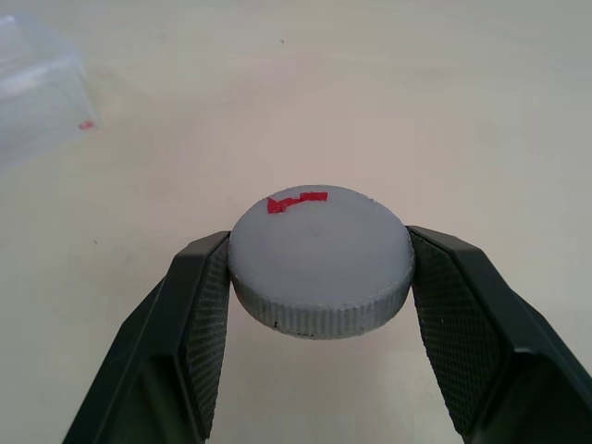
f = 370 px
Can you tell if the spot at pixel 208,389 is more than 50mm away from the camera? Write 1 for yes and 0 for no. 1
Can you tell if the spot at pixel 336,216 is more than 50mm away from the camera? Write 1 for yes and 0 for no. 1
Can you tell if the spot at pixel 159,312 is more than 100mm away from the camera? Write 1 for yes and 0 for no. 0
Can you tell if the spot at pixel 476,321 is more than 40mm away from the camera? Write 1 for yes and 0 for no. 1
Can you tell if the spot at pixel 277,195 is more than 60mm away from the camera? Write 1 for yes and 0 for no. 1
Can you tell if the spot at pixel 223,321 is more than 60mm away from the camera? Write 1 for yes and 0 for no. 1
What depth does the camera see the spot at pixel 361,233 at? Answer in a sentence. Its depth is about 92mm.
